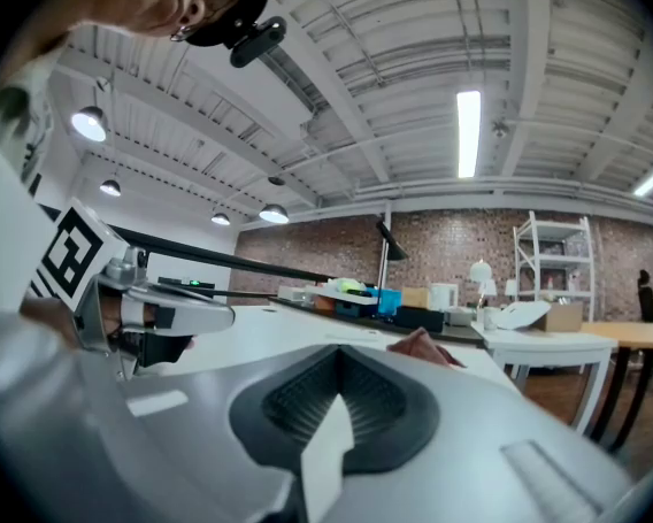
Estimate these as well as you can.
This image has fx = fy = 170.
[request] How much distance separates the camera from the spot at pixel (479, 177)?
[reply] 1.81 m
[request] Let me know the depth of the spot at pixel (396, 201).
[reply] 3.02 m
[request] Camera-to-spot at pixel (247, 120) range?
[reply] 2.05 m
